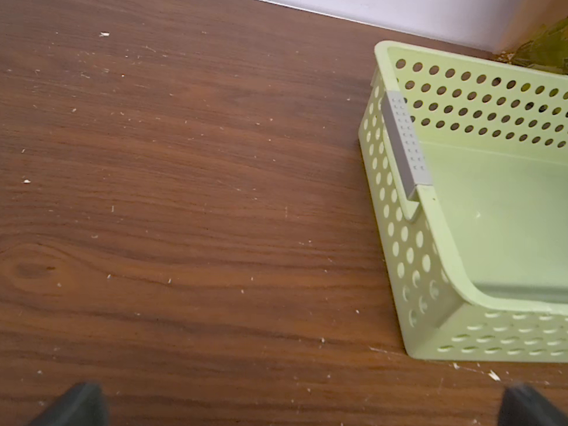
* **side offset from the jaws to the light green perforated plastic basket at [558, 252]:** Right by 21 cm.
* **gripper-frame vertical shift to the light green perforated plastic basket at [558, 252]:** Down by 12 cm.
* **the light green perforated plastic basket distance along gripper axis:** 19 cm.
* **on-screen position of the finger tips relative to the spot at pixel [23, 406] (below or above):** Above.
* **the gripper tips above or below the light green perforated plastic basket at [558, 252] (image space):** Below.
